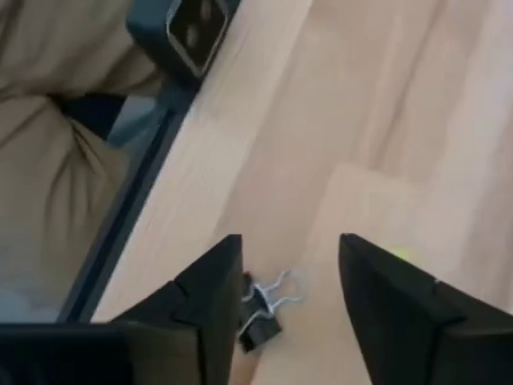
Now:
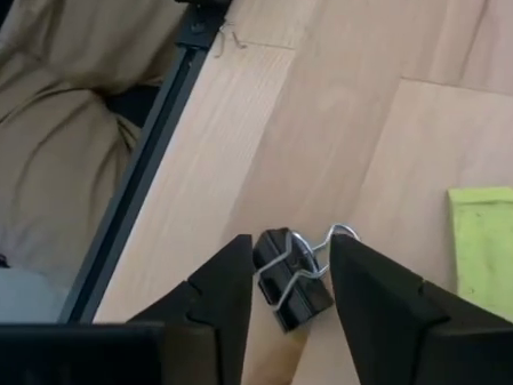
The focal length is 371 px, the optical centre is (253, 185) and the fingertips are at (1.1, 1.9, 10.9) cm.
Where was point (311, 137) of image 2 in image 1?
[269, 198]
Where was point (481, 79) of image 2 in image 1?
[392, 166]
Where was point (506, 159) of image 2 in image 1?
[404, 229]
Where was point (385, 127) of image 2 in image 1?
[325, 196]
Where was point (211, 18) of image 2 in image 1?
[188, 88]
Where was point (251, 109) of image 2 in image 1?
[222, 169]
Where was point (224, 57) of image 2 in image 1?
[199, 122]
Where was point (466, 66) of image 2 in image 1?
[383, 154]
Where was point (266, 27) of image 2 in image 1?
[233, 105]
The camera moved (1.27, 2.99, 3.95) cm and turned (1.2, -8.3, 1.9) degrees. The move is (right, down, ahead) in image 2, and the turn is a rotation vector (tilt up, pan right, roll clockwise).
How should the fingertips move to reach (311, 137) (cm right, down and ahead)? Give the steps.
Match in image 1: (269, 198)
Lens distortion: small
With the camera's turn undone = (269, 198) rotated by (-1.2, 8.3, -1.9) degrees = (324, 205)
Parallax in y = 205 - 137 = 68 px
Pixels from centre = 205 - 185 = 20 px
Depth = (focal length * move down - pixels from centre * move ahead) / parallax = (371 * 2.99 - 20 * 3.95) / 68 = (1109.29 - 79) / 68 = 1030.29 / 68 = 15.2 cm
Right of the camera = (x - centre x) * depth / focal length = (311 - 253) * 15.2 / 371 = 2.4 cm
Down from the camera = (y - centre y) * depth / focal length = (137 - 185) * 15.2 / 371 = -2.0 cm
From the fingertips = (right, down, depth) - fingertips = (2.4, -2.0, 15.2) - (1.1, 1.9, 10.9) = (1.3, -3.9, 4.3) cm
Between the fingers? no
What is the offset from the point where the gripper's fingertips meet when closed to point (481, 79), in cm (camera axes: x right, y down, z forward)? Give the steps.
Match in image 1: (392, 166)
Lens distortion: small
With the camera's turn undone = (392, 166) rotated by (-1.2, 8.3, -1.9) degrees = (456, 167)
Parallax in y = 167 - 79 = 88 px
Pixels from centre = 167 - 185 = -18 px
Depth = (focal length * move down - pixels from centre * move ahead) / parallax = (371 * 2.99 - (-18) * 3.95) / 88 = (1109.29 - (-71.1)) / 88 = 1180.39 / 88 = 13.4 cm
Right of the camera = (x - centre x) * depth / focal length = (481 - 253) * 13.4 / 371 = 8.2 cm
Down from the camera = (y - centre y) * depth / focal length = (79 - 185) * 13.4 / 371 = -3.8 cm
From the fingertips = (right, down, depth) - fingertips = (8.2, -3.8, 13.4) - (1.1, 1.9, 10.9) = (7.1, -5.7, 2.5) cm
Between the fingers? no
